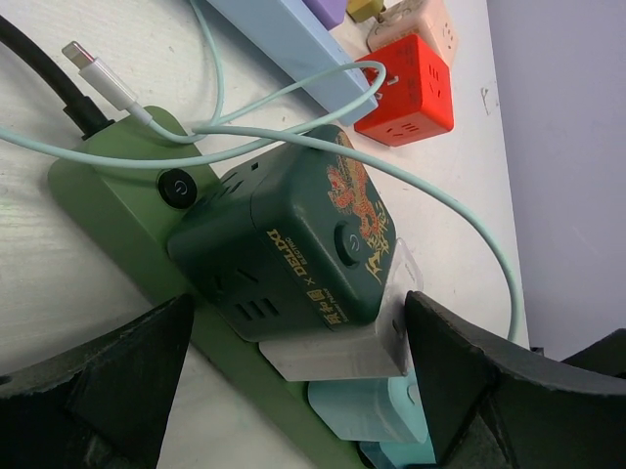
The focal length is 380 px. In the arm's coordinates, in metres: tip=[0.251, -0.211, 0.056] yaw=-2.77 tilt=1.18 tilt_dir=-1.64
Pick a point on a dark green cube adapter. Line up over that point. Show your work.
Dark green cube adapter: pixel (286, 246)
Where the gripper would land: (298, 300)
Offset right in the picture ≈ -0.032 m
Offset up in the picture ≈ 0.016 m
Picture right, in the arm's axes = (cos(yaw), sin(yaw)) = (cos(-2.77), sin(-2.77)) = (-0.932, -0.363)
Picture up, in the arm's axes = (-sin(yaw), cos(yaw)) = (0.363, -0.932)
Move = offset right × picture right + offset up × picture up = -0.032 × (-0.932, -0.363) + 0.016 × (0.363, -0.932) = (0.036, -0.003) m
Target = tip + move = (0.251, -0.211) + (0.036, -0.003) = (0.287, -0.214) m
Distance to move = √(0.036² + (-0.003)²) = 0.036 m
Already lined up (within 0.02 m)? 0.036 ≥ 0.02, so no
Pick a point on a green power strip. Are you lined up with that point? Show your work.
Green power strip: pixel (118, 207)
Where the gripper would land: (298, 300)
Offset right in the picture ≈ -0.060 m
Offset up in the picture ≈ 0.031 m
Picture right, in the arm's axes = (cos(yaw), sin(yaw)) = (cos(-2.77), sin(-2.77)) = (-0.932, -0.363)
Picture up, in the arm's axes = (-sin(yaw), cos(yaw)) = (0.363, -0.932)
Move = offset right × picture right + offset up × picture up = -0.060 × (-0.932, -0.363) + 0.031 × (0.363, -0.932) = (0.067, -0.007) m
Target = tip + move = (0.251, -0.211) + (0.067, -0.007) = (0.318, -0.218) m
Distance to move = √(0.067² + (-0.007)²) = 0.067 m
Lined up (within 0.02 m)? 0.067 ≥ 0.02, so no
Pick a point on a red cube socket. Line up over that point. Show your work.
Red cube socket: pixel (414, 111)
Where the gripper would land: (298, 300)
Offset right in the picture ≈ 0.126 m
Offset up in the picture ≈ 0.130 m
Picture right, in the arm's axes = (cos(yaw), sin(yaw)) = (cos(-2.77), sin(-2.77)) = (-0.932, -0.363)
Picture up, in the arm's axes = (-sin(yaw), cos(yaw)) = (0.363, -0.932)
Move = offset right × picture right + offset up × picture up = 0.126 × (-0.932, -0.363) + 0.130 × (0.363, -0.932) = (-0.070, -0.167) m
Target = tip + move = (0.251, -0.211) + (-0.070, -0.167) = (0.181, -0.378) m
Distance to move = √((-0.070)² + (-0.167)²) = 0.181 m
Already lined up (within 0.02 m)? 0.181 ≥ 0.02, so no
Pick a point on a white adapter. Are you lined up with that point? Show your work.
White adapter: pixel (426, 19)
Where the gripper would land: (298, 300)
Offset right in the picture ≈ 0.147 m
Offset up in the picture ≈ 0.215 m
Picture right, in the arm's axes = (cos(yaw), sin(yaw)) = (cos(-2.77), sin(-2.77)) = (-0.932, -0.363)
Picture up, in the arm's axes = (-sin(yaw), cos(yaw)) = (0.363, -0.932)
Move = offset right × picture right + offset up × picture up = 0.147 × (-0.932, -0.363) + 0.215 × (0.363, -0.932) = (-0.059, -0.254) m
Target = tip + move = (0.251, -0.211) + (-0.059, -0.254) = (0.192, -0.465) m
Distance to move = √((-0.059)² + (-0.254)²) = 0.261 m
Lined up (within 0.02 m)? 0.261 ≥ 0.02, so no
